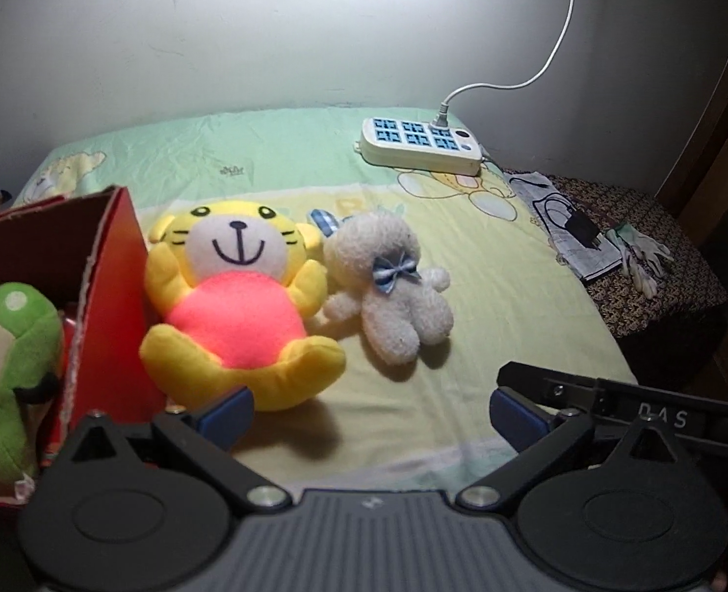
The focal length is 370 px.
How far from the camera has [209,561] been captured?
40mm

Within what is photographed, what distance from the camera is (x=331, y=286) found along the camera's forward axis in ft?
0.942

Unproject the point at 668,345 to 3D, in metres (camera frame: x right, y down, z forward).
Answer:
(0.787, 0.125, 0.693)

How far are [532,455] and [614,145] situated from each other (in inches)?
41.53

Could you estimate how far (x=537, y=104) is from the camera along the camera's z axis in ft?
2.142

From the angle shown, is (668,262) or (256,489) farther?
(668,262)

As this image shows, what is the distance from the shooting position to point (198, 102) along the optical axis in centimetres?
50.8

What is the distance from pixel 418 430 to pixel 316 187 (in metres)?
0.296

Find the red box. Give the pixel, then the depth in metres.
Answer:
(115, 293), 0.168 metres

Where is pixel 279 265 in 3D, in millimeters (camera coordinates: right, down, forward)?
(-60, -21, 252)

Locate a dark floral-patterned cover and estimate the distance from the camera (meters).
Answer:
[659,229], 0.782 meters

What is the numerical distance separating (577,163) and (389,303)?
837 millimetres

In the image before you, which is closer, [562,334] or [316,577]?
[316,577]

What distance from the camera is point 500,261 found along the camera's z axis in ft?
1.246

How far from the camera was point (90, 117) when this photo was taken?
0.444m

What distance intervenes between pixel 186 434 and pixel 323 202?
349mm

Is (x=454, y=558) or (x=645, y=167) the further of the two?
(x=645, y=167)

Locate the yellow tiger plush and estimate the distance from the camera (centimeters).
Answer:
(240, 298), 22.2 centimeters

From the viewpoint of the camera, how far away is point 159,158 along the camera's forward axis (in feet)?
1.414

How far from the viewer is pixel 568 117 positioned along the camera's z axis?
0.685 metres

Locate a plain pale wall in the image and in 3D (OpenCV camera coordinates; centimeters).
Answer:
(267,48), at (-15.8, -39.4, 47.0)
